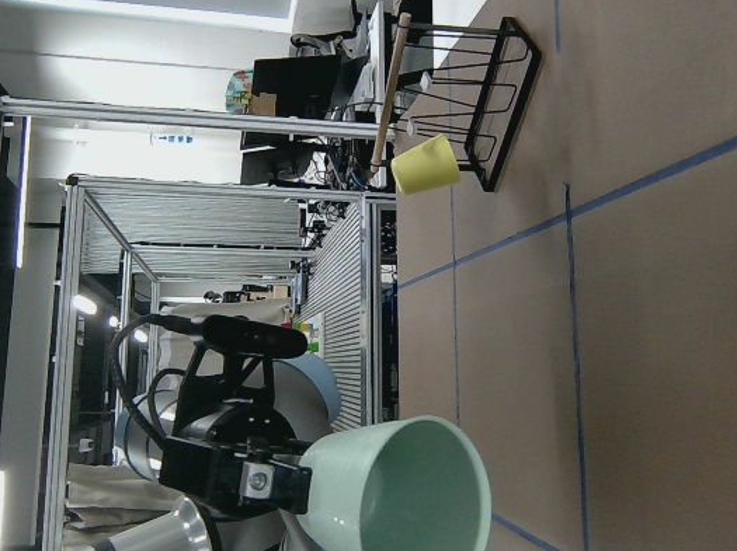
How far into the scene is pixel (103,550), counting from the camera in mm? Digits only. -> 739
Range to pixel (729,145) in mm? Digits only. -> 529
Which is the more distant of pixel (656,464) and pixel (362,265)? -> pixel (362,265)
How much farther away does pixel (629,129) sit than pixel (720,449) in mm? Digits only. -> 124
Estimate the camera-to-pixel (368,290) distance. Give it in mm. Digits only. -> 2204
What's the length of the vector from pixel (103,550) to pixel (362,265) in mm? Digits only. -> 1543
